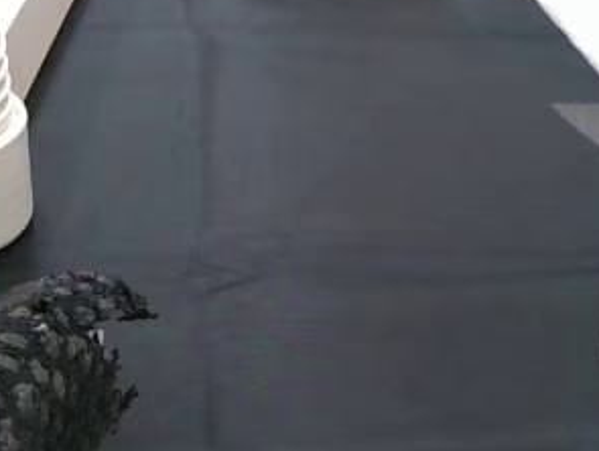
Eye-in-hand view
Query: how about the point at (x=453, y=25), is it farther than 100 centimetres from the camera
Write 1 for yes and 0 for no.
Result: 0
